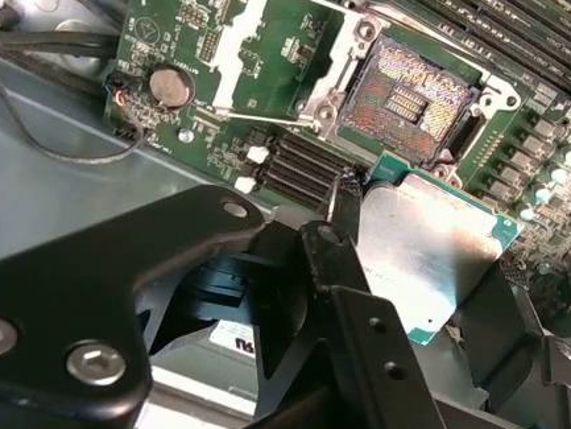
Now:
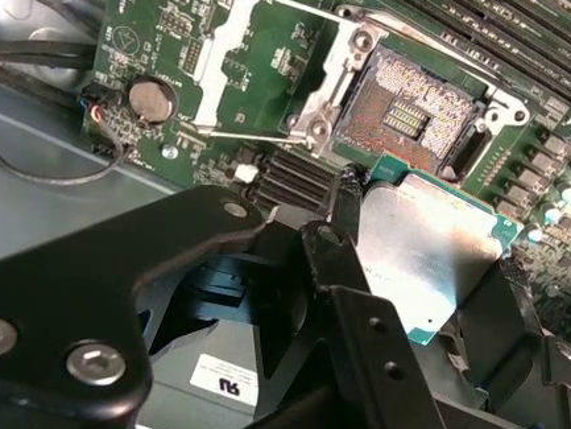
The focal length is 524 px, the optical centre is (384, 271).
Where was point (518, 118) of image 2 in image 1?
[510, 103]
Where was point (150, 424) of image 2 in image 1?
[172, 369]
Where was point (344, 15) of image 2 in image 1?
[349, 6]
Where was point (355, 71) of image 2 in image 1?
[359, 60]
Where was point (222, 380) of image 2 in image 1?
[238, 340]
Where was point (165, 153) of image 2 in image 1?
[181, 137]
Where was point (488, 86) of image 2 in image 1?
[482, 73]
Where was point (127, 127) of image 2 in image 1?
[146, 112]
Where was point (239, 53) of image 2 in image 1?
[252, 42]
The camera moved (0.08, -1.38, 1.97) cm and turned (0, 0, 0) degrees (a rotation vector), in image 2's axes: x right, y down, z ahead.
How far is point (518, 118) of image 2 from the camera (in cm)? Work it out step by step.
Same point in image 1: (510, 103)
Lens distortion: small
Without the rotation = (510, 103) rotated by (0, 0, 0) degrees = (510, 103)
Shift in y = 103 - 118 = -15 px
Pixels from centre = 103 - 271 = -168 px
Depth = (focal length * move down - pixels from centre * move ahead) / shift = (524 * (-1.38) - (-168) * 1.97) / (-15) = (-723.12 - (-330.96)) / (-15) = -392.16 / (-15) = 26.1 cm
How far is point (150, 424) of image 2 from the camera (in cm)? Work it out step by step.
Same point in image 1: (172, 369)
Lens distortion: small
Without the rotation = (172, 369) rotated by (0, 0, 0) degrees = (172, 369)
Shift in y = 369 - 424 = -55 px
Pixels from centre = 369 - 271 = 98 px
Depth = (focal length * move down - pixels from centre * move ahead) / shift = (524 * (-1.38) - 98 * 1.97) / (-55) = (-723.12 - 193.06) / (-55) = -916.18 / (-55) = 16.7 cm
